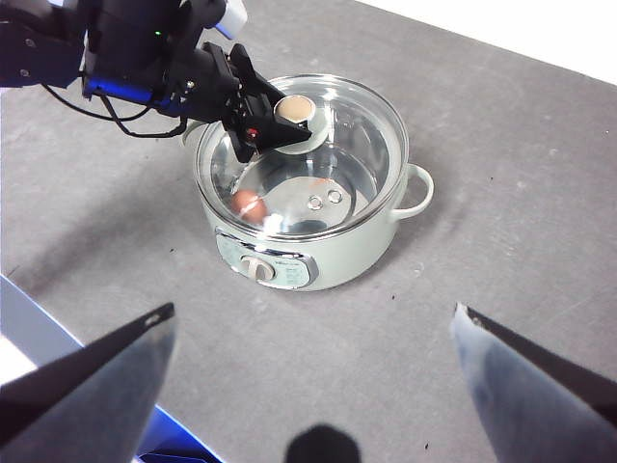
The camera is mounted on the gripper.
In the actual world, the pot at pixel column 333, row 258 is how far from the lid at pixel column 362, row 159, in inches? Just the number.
6.2
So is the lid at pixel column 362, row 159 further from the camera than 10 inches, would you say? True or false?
True
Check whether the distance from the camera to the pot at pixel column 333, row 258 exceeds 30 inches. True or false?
False
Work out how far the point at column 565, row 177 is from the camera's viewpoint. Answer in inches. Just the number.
24.6
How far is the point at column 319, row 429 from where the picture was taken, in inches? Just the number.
18.1
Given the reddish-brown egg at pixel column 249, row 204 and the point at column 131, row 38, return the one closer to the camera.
point at column 131, row 38
